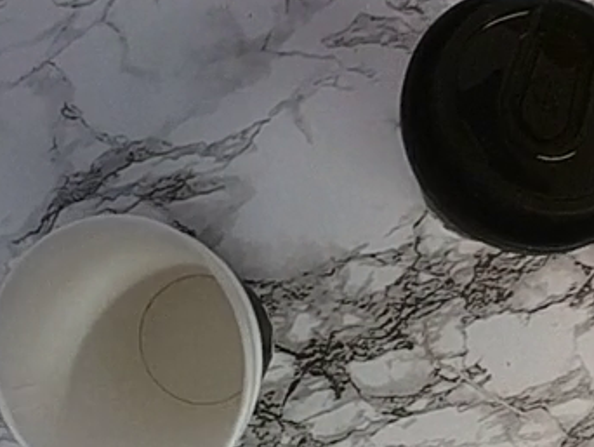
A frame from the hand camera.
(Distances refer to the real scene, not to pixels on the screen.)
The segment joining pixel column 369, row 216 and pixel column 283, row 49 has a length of 99 mm.
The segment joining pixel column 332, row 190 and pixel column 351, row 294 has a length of 52 mm.
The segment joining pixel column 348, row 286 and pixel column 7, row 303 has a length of 161 mm.
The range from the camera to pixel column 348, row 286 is 284 mm.
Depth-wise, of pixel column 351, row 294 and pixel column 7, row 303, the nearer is pixel column 7, row 303.
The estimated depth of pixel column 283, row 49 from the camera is 302 mm.
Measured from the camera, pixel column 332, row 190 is 290 mm away.
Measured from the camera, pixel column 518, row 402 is 267 mm away.
